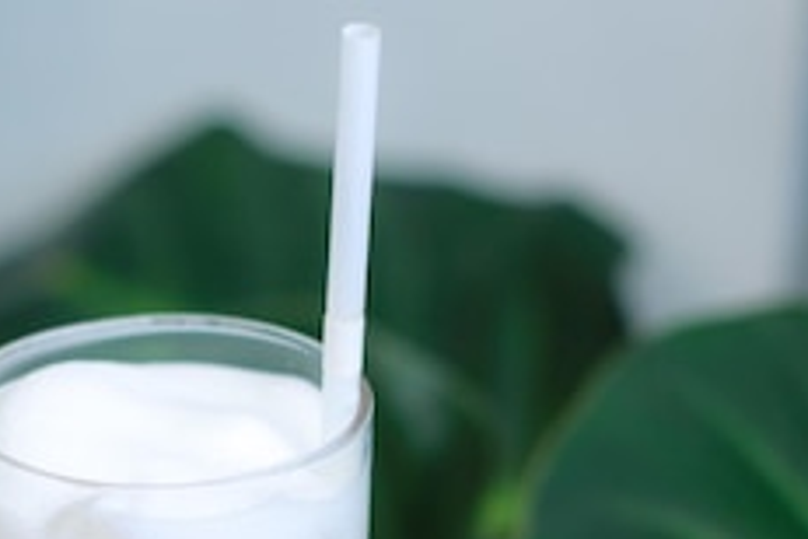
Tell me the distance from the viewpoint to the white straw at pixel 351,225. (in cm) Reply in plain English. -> The white straw at pixel 351,225 is at a depth of 64.3 centimeters.
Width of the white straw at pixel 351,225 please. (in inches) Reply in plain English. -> The span of the white straw at pixel 351,225 from edge to edge is 0.3 inches.
